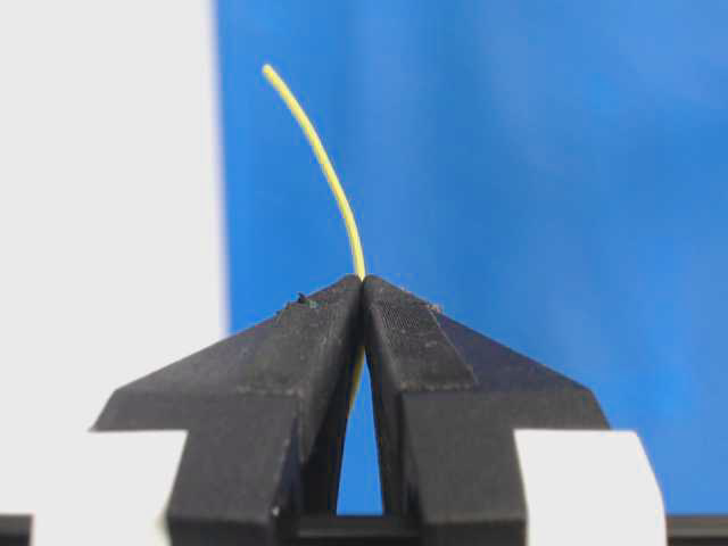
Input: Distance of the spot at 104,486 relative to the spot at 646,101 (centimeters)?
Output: approximately 28.6cm
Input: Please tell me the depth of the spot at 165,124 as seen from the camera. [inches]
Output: approximately 10.7in
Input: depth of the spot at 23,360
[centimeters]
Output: approximately 25.7cm
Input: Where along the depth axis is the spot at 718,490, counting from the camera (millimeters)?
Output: approximately 293mm
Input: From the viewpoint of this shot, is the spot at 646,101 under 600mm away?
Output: yes
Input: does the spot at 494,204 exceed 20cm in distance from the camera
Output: yes
